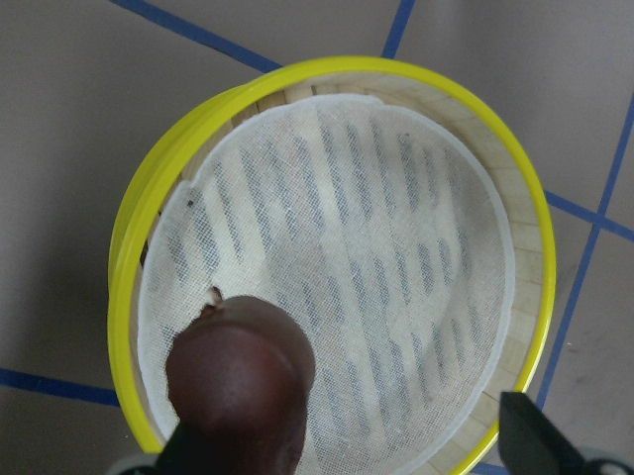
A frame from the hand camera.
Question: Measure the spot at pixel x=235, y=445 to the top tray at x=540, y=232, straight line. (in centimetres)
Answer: 20 centimetres.

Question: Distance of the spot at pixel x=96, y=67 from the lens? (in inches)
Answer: 11 inches.

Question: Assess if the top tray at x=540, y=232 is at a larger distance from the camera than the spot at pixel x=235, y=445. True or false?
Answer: True.

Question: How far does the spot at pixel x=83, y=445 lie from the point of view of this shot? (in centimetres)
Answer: 29 centimetres.

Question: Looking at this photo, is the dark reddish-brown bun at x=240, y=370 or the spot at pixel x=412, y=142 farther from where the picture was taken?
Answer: The spot at pixel x=412, y=142.

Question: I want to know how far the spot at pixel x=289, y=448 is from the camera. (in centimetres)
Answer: 13 centimetres.

